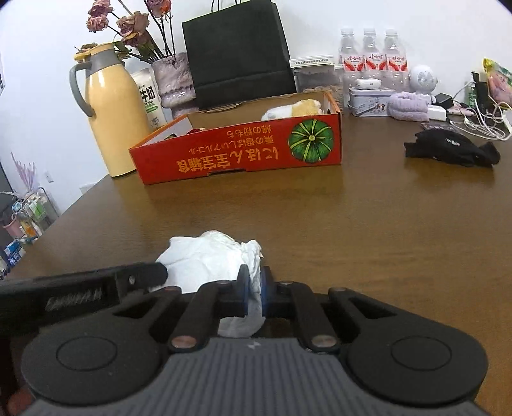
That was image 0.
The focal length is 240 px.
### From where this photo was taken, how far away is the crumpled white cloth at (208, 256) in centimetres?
15.6 centimeters

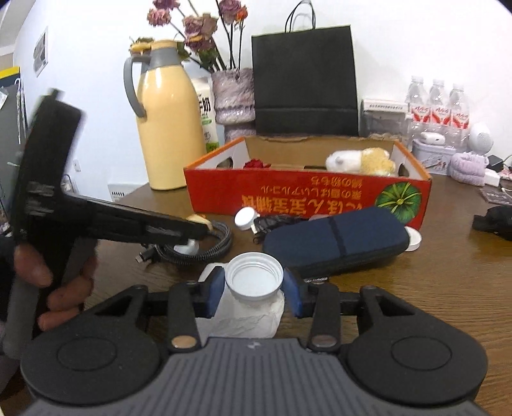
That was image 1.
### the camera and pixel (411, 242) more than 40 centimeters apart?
Nope

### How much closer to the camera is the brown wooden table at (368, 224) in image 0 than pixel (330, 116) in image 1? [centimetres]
29.1 centimeters

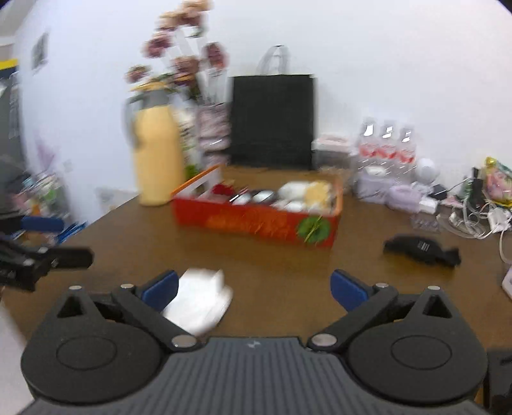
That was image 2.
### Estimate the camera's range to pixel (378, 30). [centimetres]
47.0 centimeters

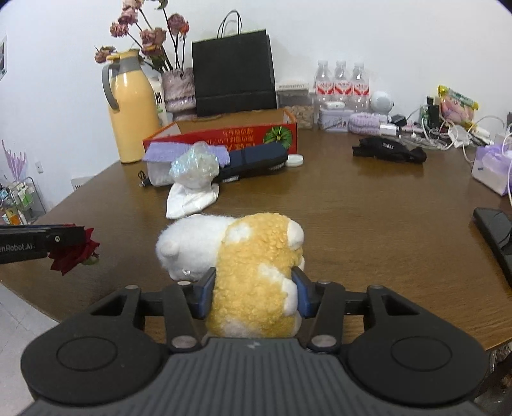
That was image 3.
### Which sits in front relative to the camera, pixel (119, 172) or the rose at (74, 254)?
The rose at (74, 254)

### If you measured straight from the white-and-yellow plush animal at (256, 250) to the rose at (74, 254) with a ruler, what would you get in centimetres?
17.4 centimeters

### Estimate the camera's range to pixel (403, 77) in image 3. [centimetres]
60.6 centimeters

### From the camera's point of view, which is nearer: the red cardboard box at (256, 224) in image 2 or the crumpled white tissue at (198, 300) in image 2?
The crumpled white tissue

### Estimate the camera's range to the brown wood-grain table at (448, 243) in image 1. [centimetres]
21.7 centimeters

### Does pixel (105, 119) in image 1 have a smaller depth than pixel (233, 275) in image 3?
Nope

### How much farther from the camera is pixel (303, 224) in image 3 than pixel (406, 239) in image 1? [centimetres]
8.4 centimeters

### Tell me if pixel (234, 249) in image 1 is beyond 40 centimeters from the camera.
Nope

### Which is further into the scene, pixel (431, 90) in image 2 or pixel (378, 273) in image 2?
Pixel (431, 90) in image 2

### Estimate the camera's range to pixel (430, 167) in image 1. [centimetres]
41.5 centimeters

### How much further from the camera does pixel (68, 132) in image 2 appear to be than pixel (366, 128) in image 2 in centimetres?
49.4 centimeters

